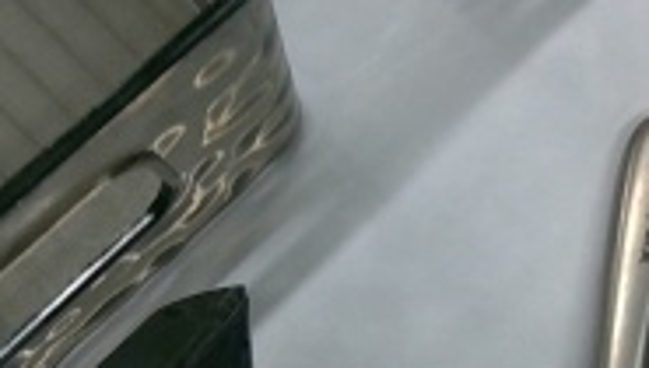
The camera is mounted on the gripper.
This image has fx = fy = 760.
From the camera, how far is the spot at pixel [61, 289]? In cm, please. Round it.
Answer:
14 centimetres
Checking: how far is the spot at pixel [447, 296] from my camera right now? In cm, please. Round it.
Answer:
18 centimetres
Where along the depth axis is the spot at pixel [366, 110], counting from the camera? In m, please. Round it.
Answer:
0.19 metres
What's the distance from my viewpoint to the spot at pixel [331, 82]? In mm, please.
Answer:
191 millimetres
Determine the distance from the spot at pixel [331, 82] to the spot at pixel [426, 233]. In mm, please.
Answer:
43 millimetres
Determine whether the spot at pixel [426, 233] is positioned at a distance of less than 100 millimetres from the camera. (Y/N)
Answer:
N
